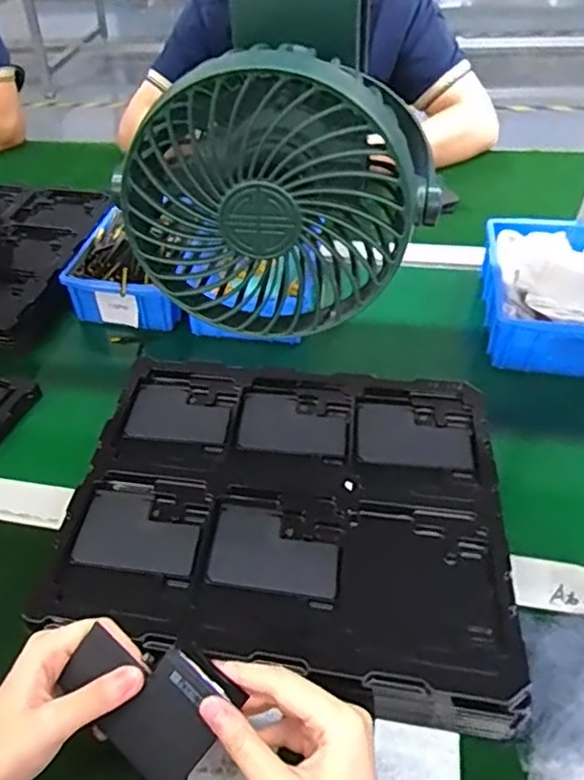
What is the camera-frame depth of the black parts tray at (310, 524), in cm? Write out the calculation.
Opposite edges: (24, 610), (518, 614)
Real size across the view ≈ 39.6 cm
Size in the image = √((518 - 24)² + (614 - 610)²) = 494 px
Focal length ≈ 640 px
Depth = focal length · real size / size in the image = 640 · 39.6 / 494 = 51.3 cm
